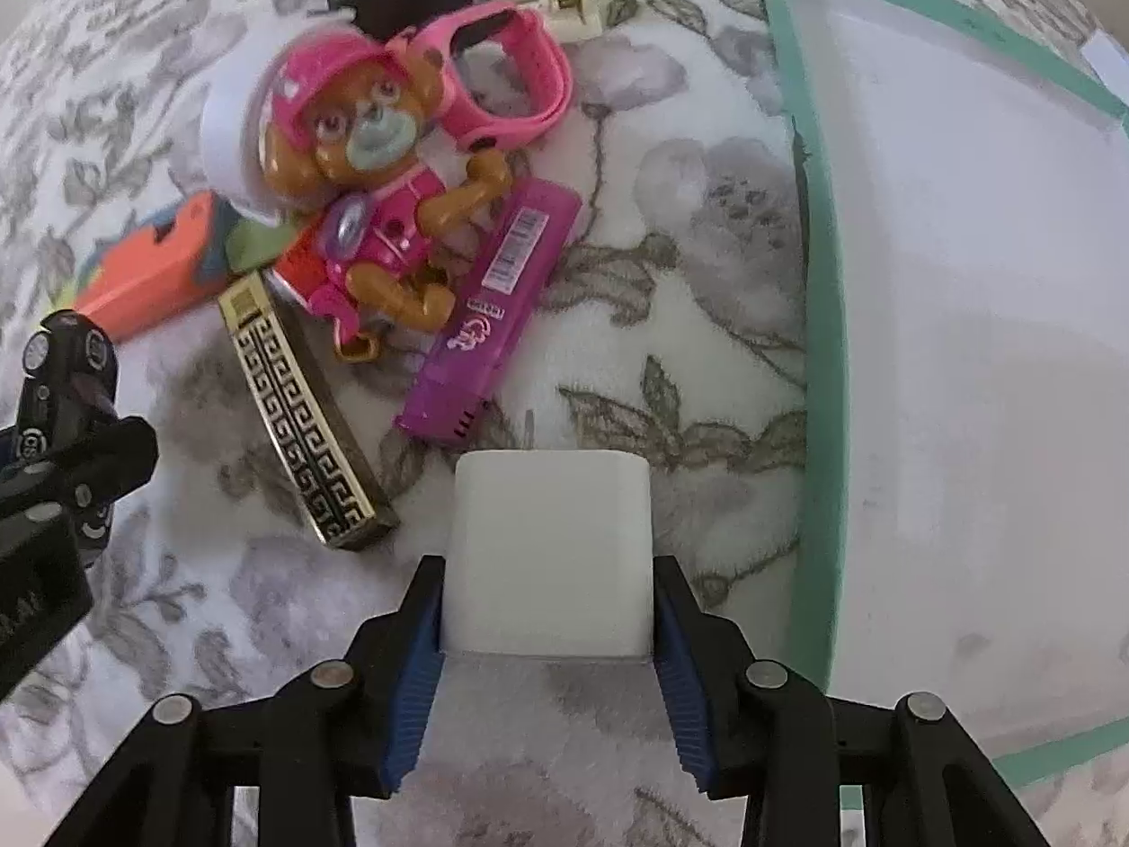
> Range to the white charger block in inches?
4.2 in
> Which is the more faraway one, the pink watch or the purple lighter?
the pink watch
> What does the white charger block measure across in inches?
1.6 in
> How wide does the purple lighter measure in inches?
0.7 in
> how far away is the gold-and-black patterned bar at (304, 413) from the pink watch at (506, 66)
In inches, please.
5.7 in
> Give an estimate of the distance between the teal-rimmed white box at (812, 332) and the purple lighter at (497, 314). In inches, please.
3.2 in
